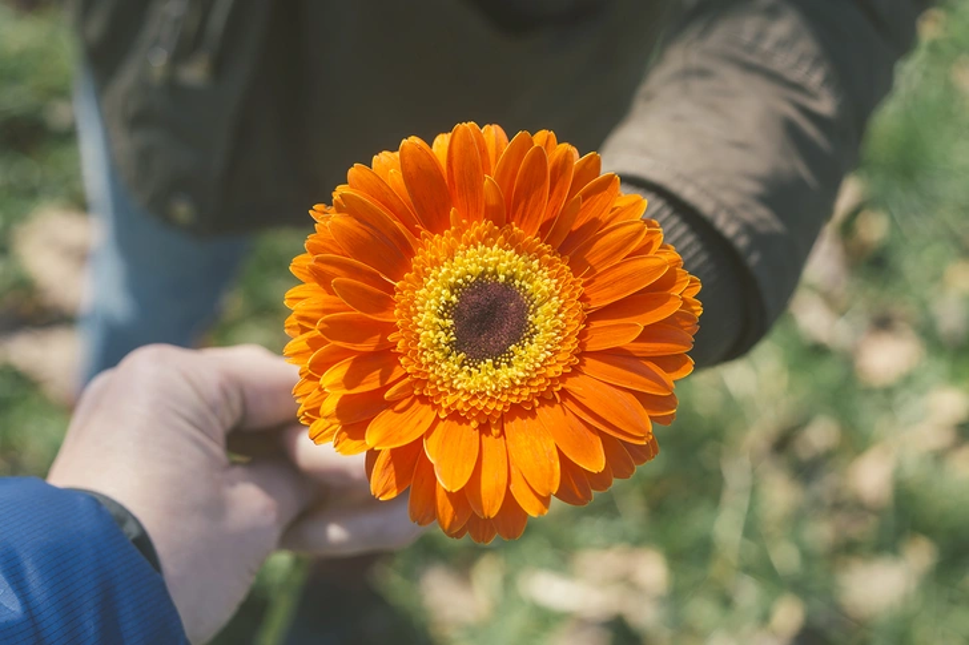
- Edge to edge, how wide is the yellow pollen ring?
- 1.8 inches
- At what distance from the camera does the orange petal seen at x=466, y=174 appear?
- 10.9 inches
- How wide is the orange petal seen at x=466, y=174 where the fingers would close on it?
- 0.3 inches
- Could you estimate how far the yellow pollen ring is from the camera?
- 11.7 inches
